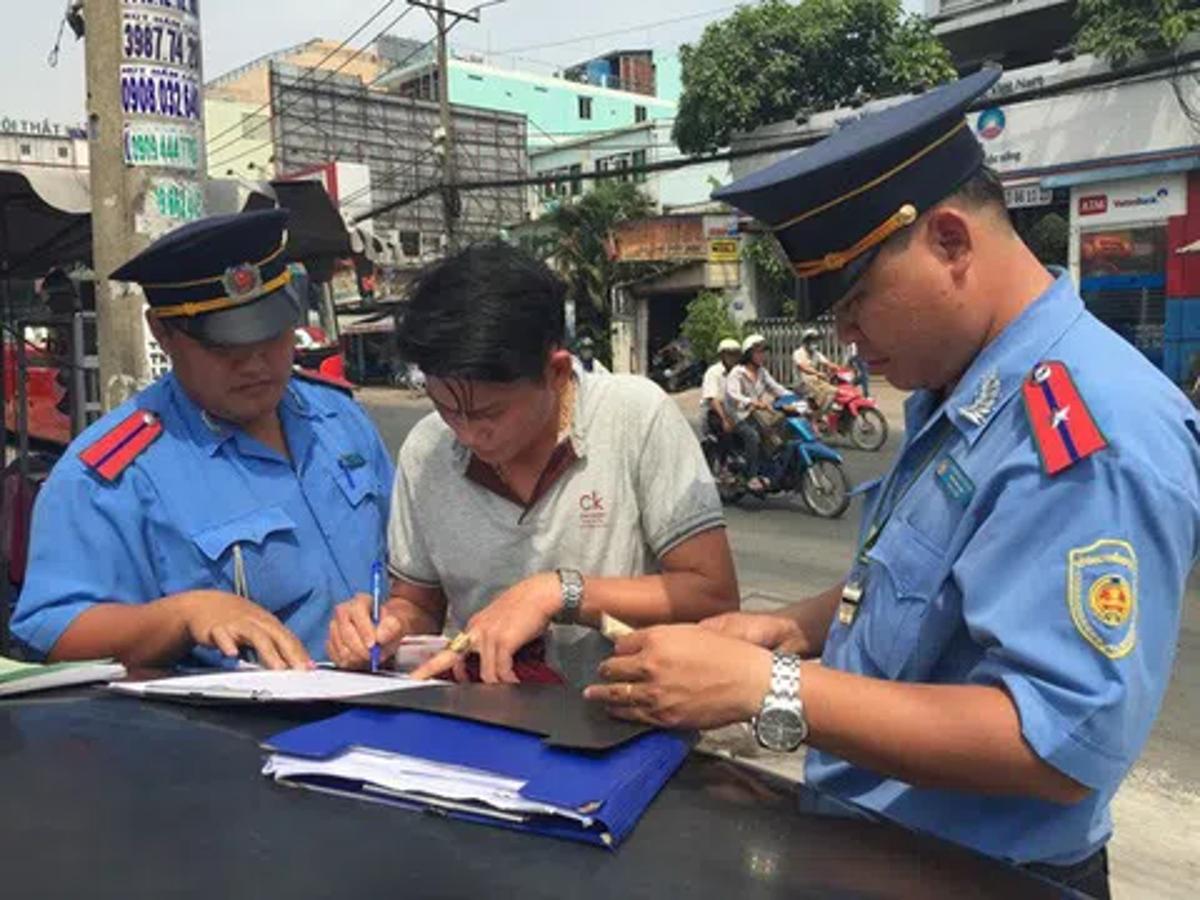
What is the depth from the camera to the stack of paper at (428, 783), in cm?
95.8
